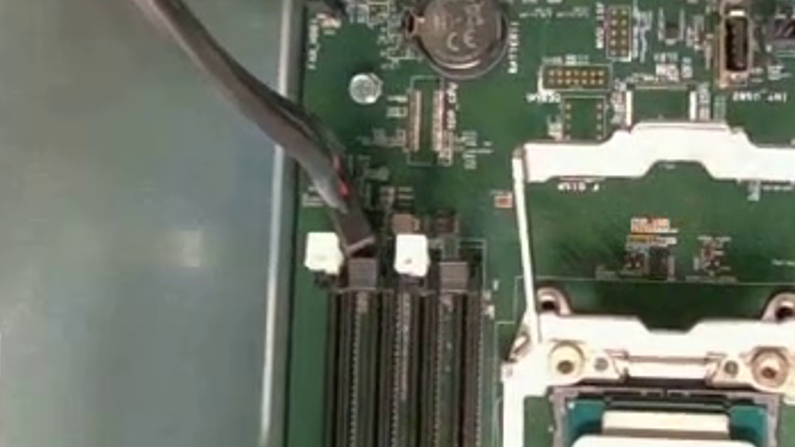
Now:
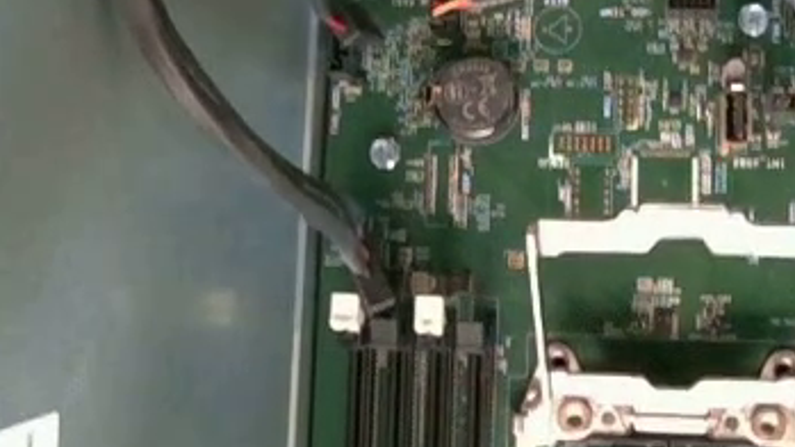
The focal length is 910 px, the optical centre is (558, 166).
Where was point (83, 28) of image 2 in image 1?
out of view
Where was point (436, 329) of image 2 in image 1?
[418, 269]
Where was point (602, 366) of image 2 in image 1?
[594, 309]
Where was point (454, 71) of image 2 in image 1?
[438, 0]
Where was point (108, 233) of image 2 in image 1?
[54, 142]
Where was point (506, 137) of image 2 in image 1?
[493, 71]
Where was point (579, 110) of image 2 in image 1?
[570, 42]
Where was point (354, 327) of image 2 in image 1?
[332, 268]
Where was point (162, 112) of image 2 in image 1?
[118, 20]
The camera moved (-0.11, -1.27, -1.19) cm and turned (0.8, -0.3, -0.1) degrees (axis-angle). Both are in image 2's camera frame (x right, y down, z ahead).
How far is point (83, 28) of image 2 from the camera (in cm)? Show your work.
Same point in image 1: out of view, so can't triangulate
Depth by eye: about 13.9 cm
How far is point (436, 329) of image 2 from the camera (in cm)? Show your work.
Same point in image 1: (418, 269)
Lens distortion: small
Without the rotation = (418, 269) rotated by (-0.8, 0.3, 0.1) degrees = (422, 282)
Shift in y = 282 - 329 = -47 px
Pixels from centre = 282 - 166 = 116 px
Depth = (focal length * move down - pixels from centre * move ahead) / shift = (910 * (-1.27) - 116 * (-1.19)) / (-47) = (-1155.7 - (-138.04)) / (-47) = -1017.66 / (-47) = 21.7 cm
